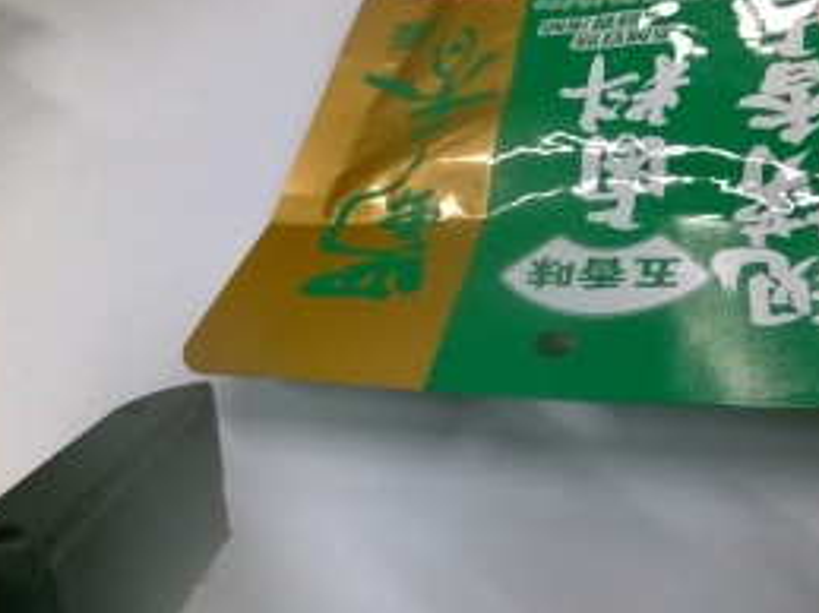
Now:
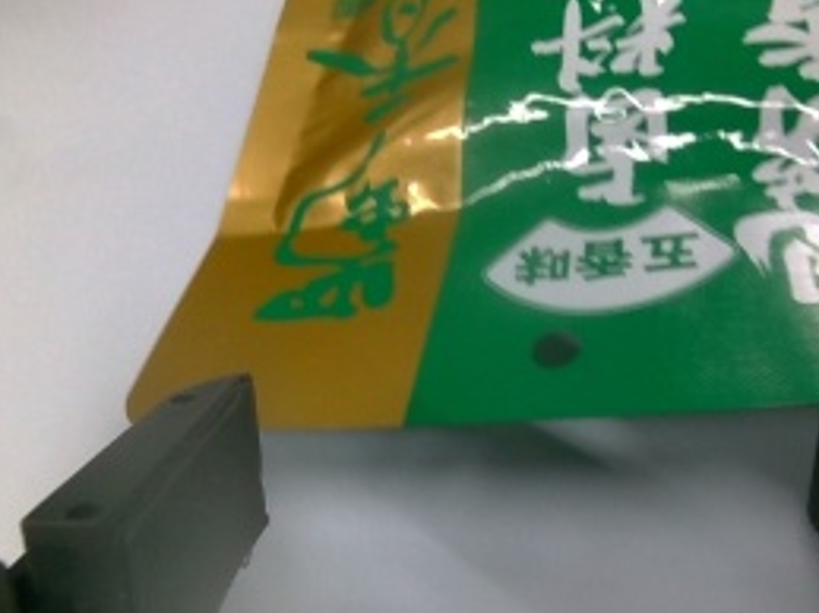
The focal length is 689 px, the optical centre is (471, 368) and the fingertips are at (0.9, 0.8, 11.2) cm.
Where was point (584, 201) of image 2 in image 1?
[591, 223]
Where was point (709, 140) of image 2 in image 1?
[701, 183]
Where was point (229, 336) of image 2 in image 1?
[275, 305]
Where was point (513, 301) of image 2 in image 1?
[523, 300]
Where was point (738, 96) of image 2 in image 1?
[727, 150]
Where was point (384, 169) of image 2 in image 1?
[422, 180]
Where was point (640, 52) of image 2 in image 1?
[650, 105]
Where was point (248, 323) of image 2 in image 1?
[293, 296]
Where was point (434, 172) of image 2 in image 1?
[466, 187]
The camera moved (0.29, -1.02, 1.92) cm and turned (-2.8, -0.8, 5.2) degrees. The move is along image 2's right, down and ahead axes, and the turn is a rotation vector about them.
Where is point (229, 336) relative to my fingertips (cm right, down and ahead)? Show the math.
Same point in image 1: (275, 305)
Lens distortion: small
With the camera's turn undone = (275, 305) rotated by (2.8, 0.8, -5.2) degrees = (278, 289)
Parallax in x = 278 - 229 = 49 px
Pixels from centre = 278 - 471 = -193 px
Depth = (focal length * move right - pixels from centre * move ahead) / parallax = (689 * 0.29 - (-193) * 1.92) / 49 = (199.81 - (-370.56)) / 49 = 570.37 / 49 = 11.6 cm
Right of the camera = (x - centre x) * depth / focal length = (229 - 471) * 11.6 / 689 = -4.1 cm
Down from the camera = (y - centre y) * depth / focal length = (336 - 368) * 11.6 / 689 = -0.5 cm
Offset = (right, down, depth) - fingertips = (-4.1, -0.5, 11.6) - (0.9, 0.8, 11.2) = (-5.0, -1.3, 0.4) cm
Between the fingers? no
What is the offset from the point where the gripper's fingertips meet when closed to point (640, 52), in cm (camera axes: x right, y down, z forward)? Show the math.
Same point in image 1: (650, 105)
Lens distortion: small
With the camera's turn undone = (650, 105) rotated by (2.8, 0.8, -5.2) degrees = (637, 49)
Parallax in x = 637 - 640 = -3 px, too small to triangulate
Depth: about 13.2 cm
Right of the camera = (x - centre x) * depth / focal length = (640 - 471) * 13.2 / 689 = 3.2 cm
Down from the camera = (y - centre y) * depth / focal length = (52 - 368) * 13.2 / 689 = -6.1 cm
Offset = (right, down, depth) - fingertips = (3.2, -6.1, 13.2) - (0.9, 0.8, 11.2) = (2.3, -6.9, 2.0) cm
Between the fingers? no
